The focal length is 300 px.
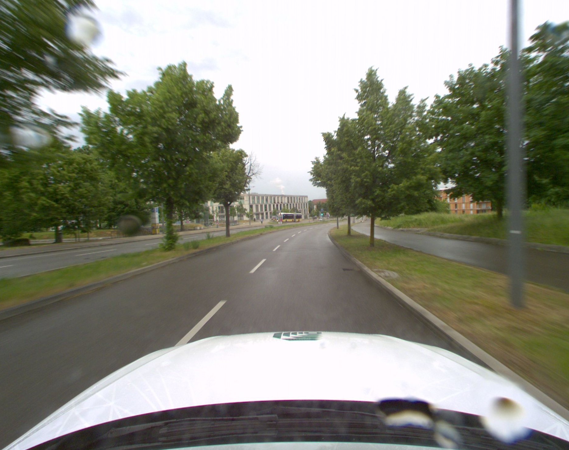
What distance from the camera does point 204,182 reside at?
1373 centimetres

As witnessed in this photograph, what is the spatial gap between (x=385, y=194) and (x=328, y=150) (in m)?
3.09

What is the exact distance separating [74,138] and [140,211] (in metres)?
36.1

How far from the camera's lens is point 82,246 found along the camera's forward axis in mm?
19719

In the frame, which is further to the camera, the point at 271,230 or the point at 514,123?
the point at 271,230

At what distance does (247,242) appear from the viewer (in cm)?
1996

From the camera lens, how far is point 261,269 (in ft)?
30.3

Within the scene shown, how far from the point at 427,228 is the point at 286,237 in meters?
10.7

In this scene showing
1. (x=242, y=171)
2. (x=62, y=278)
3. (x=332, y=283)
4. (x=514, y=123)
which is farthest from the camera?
(x=242, y=171)

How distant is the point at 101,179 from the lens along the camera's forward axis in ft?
87.8

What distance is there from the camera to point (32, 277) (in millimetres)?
8281

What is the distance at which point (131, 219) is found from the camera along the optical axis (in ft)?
127

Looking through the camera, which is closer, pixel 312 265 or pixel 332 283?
pixel 332 283

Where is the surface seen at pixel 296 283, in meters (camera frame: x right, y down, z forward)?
(0.31, 1.38, 7.21)

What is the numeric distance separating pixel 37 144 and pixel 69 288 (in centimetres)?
299

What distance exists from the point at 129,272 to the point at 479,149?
15206 mm

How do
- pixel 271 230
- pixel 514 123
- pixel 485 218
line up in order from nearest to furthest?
pixel 514 123 → pixel 485 218 → pixel 271 230

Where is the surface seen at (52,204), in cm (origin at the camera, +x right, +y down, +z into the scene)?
(-1647, -148, 2169)

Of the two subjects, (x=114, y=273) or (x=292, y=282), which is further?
(x=114, y=273)

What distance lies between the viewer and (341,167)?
11594 mm

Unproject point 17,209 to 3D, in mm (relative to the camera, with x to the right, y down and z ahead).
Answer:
(-18736, -1074, 21488)

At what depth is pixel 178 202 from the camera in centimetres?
1356

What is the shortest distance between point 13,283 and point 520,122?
430 inches
